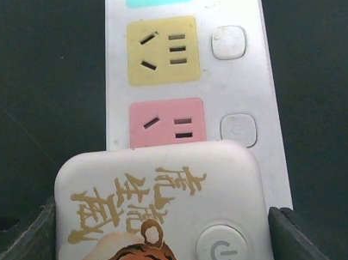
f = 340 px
[request] What distance is the white tiger-printed plug block @ (159, 246) from the camera at?
a) 3.3 inches
b) 2.1 inches
[reply] a
[request] Depth reading at the point at (157, 116)?
a) 5.9 inches
b) 3.6 inches
c) 2.2 inches
[reply] a
[request] Tell me how far into the scene the point at (14, 248) sits, measured from the camera.
a) 0.9 inches
b) 2.8 inches
c) 1.6 inches
d) 0.5 inches
[reply] b
[request] Estimate the camera's range to the point at (268, 133).
a) 5.8 inches
b) 4.0 inches
[reply] a
[request] How far from the camera would you say the point at (319, 14) is?
a) 15.7 inches
b) 3.5 inches
c) 33.3 inches
d) 7.4 inches
[reply] d
[request] What distance separates the point at (38, 82) from the camera?
a) 3.5 inches
b) 1.7 inches
c) 7.6 inches
[reply] c
[request] Looking at this photo, would you say the point at (330, 172) is nearer to the camera than the point at (210, 121)?
a) No
b) Yes
[reply] a
